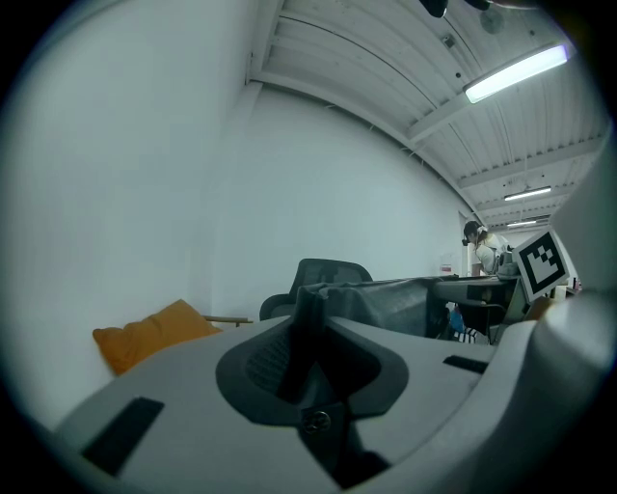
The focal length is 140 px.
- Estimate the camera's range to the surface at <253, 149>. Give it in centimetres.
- It's roughly 94.2 centimetres from the lens.
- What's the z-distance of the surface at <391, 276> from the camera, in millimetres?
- It's roughly 1351 millimetres from the lens.
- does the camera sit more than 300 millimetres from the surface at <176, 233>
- Yes
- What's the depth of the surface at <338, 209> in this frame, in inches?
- I'd estimate 46.4 inches.
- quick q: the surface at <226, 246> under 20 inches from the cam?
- No
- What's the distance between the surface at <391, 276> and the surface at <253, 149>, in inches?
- Roughly 66.5 inches.
